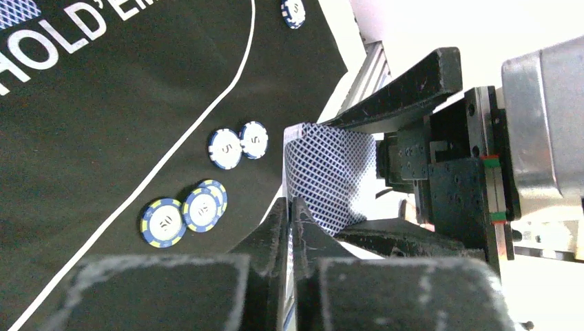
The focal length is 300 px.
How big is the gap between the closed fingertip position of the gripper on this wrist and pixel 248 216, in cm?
18.1

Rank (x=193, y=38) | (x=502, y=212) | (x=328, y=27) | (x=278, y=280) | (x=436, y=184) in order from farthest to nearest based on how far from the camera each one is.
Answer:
(x=328, y=27) → (x=193, y=38) → (x=436, y=184) → (x=502, y=212) → (x=278, y=280)

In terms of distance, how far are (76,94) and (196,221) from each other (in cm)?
13.0

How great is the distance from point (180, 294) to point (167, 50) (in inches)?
10.21

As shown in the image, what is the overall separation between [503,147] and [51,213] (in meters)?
0.251

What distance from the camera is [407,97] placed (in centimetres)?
15.2

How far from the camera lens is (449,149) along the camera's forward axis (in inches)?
6.83

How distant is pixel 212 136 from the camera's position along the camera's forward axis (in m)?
0.282

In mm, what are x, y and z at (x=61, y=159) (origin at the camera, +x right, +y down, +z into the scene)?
(-148, -4, 187)

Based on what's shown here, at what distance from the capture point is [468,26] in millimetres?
539

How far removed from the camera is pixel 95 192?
20.2 centimetres

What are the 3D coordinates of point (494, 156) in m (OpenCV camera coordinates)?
(0.088, -0.004, 0.129)

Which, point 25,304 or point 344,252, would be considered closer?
point 344,252

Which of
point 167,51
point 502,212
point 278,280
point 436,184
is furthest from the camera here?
point 167,51

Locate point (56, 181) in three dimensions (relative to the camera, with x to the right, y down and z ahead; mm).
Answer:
(-150, 10, 185)

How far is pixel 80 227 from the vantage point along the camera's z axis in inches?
7.67

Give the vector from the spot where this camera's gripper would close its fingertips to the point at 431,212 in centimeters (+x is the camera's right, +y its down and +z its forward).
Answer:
(8.2, 0.9, 2.2)

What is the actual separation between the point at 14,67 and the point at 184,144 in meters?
0.117

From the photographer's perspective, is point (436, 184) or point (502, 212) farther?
point (436, 184)

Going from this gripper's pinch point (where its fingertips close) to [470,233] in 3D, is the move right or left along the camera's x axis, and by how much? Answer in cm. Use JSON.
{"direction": "right", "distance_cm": 8.4}

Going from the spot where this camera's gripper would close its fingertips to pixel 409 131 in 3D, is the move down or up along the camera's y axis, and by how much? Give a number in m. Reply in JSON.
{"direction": "up", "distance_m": 0.041}

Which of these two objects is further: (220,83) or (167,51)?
(220,83)

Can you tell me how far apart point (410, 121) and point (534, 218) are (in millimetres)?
80

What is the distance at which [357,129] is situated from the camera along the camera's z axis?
191 mm

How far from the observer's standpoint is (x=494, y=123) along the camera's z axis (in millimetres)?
132

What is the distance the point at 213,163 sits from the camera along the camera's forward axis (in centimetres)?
28.3

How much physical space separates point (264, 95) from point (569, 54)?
0.292 m
